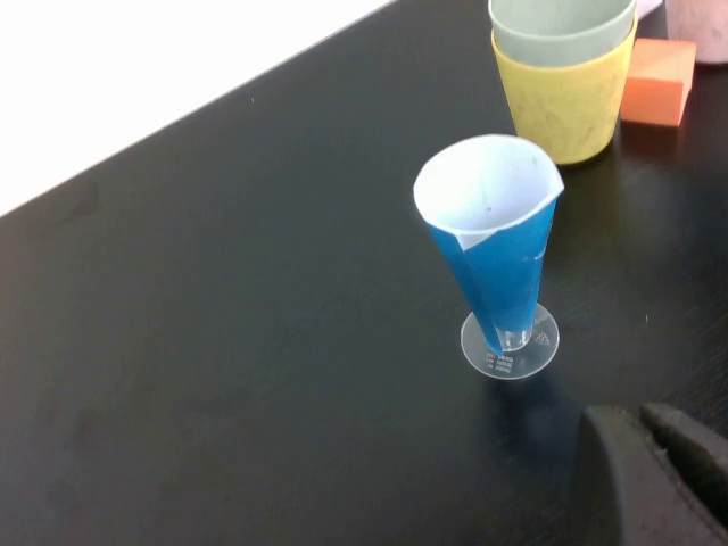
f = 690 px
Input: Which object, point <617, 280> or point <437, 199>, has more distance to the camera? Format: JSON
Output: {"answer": "point <617, 280>"}
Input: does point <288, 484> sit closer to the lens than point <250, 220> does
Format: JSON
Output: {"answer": true}
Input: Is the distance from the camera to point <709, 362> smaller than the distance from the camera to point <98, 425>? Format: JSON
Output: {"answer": true}
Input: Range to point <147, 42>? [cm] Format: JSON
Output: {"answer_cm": 54.5}
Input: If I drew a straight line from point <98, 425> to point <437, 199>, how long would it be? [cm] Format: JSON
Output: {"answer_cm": 25.6}
